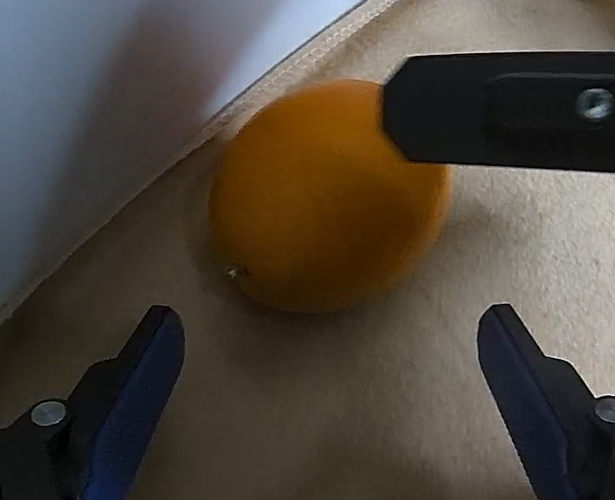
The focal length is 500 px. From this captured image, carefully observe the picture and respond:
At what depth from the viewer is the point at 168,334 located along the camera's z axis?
109 mm

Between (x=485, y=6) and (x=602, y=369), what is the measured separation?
0.203 m

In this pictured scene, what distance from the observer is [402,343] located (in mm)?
179

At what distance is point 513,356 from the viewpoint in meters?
0.095

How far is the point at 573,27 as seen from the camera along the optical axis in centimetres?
24.9

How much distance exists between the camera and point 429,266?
0.627ft

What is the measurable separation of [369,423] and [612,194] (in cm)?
17.3

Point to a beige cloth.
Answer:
(344, 493)

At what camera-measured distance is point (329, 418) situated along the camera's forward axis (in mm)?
167

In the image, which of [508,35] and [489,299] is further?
[508,35]

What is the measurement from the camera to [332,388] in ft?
0.559

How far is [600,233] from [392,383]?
131 mm

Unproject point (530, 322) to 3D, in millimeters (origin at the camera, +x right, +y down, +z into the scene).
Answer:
(92, 32, 191)

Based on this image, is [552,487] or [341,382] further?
[341,382]

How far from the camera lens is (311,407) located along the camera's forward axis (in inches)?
6.58

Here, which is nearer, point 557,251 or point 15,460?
point 15,460

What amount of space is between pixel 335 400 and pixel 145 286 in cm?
7.8

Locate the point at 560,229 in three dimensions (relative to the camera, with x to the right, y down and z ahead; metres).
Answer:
(0.117, -0.007, 0.210)

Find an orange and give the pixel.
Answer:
(324,203)
